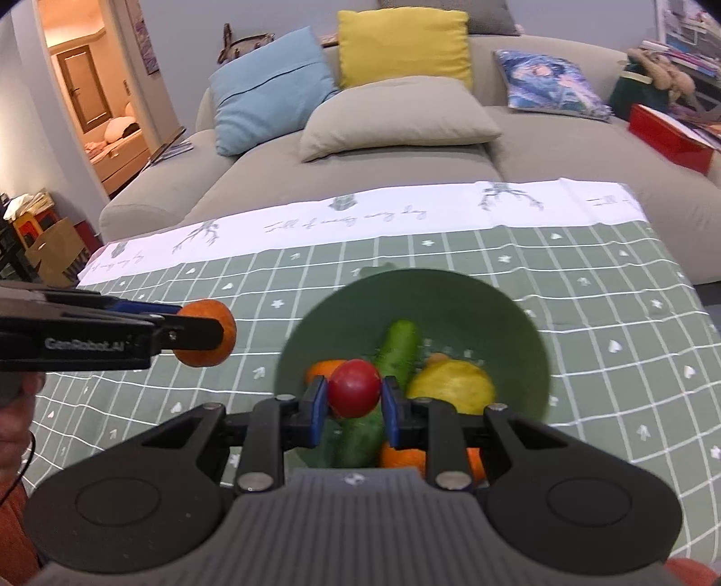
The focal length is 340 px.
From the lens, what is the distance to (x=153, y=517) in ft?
0.133

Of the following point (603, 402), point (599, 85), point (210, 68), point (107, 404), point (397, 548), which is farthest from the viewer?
point (210, 68)

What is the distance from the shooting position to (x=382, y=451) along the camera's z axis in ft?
0.751

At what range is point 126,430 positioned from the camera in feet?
1.028

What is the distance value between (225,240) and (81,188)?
208.9cm

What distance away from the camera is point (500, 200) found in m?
0.498

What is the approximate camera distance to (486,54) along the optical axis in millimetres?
876

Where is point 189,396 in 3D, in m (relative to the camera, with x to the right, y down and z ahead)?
(-0.188, 0.104, 0.337)

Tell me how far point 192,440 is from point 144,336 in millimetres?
71

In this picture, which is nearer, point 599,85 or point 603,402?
point 603,402

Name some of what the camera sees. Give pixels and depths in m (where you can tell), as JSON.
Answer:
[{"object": "red box", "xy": [671, 139]}, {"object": "green bowl", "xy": [450, 297], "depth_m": 0.288}, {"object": "small red fruit", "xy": [354, 387], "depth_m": 0.140}, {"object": "green checked tablecloth", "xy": [586, 315], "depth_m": 0.309}, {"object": "beige sofa", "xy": [405, 171], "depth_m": 0.618}, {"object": "yellow fruit", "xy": [453, 385], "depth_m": 0.227}]

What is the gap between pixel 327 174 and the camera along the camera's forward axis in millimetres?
667

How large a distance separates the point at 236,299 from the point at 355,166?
1.299 feet

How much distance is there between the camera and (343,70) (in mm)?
928

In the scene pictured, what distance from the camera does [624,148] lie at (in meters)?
0.578

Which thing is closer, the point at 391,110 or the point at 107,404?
the point at 107,404

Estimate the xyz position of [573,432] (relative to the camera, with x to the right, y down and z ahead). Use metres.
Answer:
(0.186, 0.111, 0.231)

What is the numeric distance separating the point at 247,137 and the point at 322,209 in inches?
23.90
